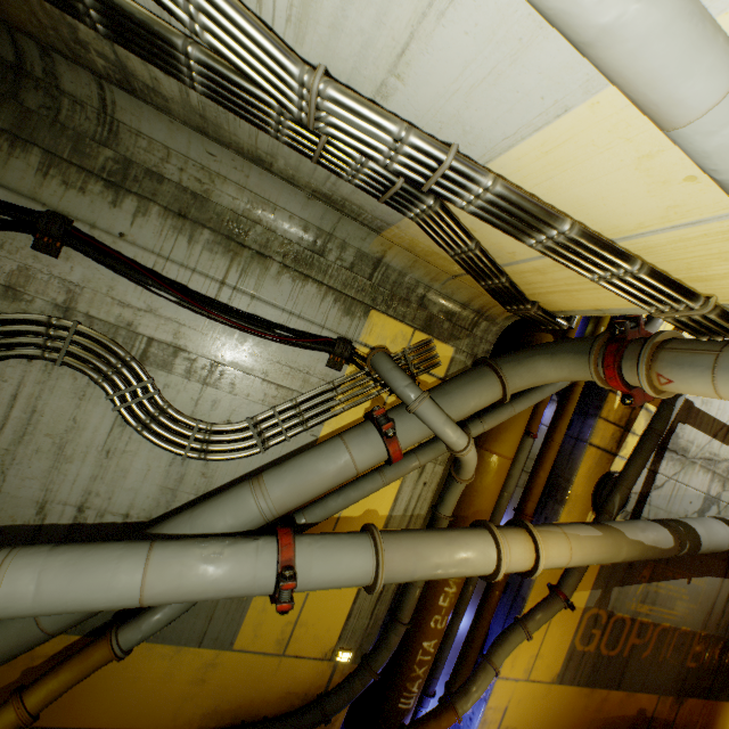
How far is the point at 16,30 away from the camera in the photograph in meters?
2.90

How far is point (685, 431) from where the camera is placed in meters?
6.68

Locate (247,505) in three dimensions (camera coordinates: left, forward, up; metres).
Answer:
(1.15, 3.58, -1.38)

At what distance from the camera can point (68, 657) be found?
10.8ft

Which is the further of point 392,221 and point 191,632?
point 191,632

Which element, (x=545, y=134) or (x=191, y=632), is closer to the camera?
(x=545, y=134)

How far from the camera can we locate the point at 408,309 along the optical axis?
4.68 m

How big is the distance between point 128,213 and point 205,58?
2.01 metres

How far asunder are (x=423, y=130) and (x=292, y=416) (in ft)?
10.3

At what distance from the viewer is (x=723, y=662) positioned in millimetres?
7926

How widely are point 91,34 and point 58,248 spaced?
70.0 inches

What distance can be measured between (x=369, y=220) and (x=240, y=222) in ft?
4.61

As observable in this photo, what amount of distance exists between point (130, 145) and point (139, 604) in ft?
13.5

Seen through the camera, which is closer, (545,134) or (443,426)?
(545,134)

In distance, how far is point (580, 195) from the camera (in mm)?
2195

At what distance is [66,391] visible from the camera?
3607 millimetres

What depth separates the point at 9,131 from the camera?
129 inches

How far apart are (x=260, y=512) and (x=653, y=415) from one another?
6.21 meters

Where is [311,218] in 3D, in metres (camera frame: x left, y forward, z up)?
(0.59, 4.04, 1.62)

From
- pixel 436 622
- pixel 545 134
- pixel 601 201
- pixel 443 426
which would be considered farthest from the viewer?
pixel 436 622

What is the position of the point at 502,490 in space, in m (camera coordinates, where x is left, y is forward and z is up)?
(-2.12, 5.59, -1.93)

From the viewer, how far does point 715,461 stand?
7.08 meters

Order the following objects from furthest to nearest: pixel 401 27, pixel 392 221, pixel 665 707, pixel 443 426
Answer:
pixel 665 707
pixel 443 426
pixel 392 221
pixel 401 27
